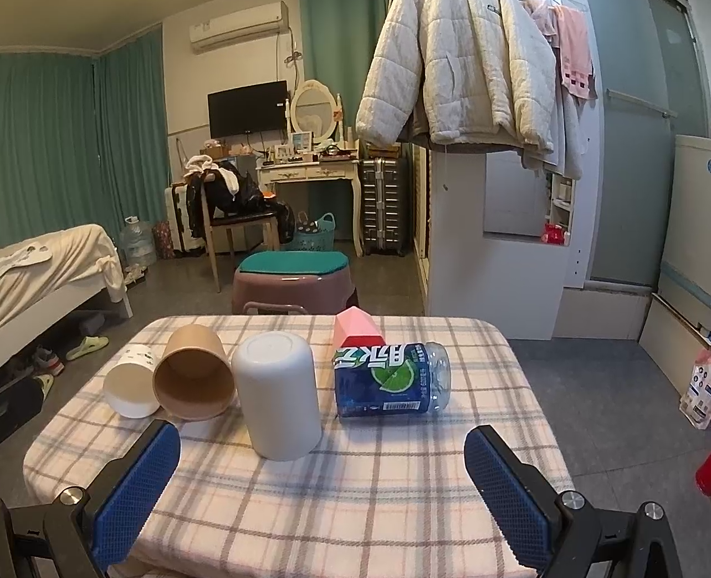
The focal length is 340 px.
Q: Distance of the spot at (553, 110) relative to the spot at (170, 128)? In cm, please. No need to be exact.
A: 324 cm
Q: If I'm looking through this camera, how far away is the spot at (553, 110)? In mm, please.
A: 917 mm
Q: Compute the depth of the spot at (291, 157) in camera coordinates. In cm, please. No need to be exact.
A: 248 cm
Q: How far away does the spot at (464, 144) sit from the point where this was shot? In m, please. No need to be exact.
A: 1.09 m
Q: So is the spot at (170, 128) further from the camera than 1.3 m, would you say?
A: Yes
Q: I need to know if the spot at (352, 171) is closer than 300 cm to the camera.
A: Yes
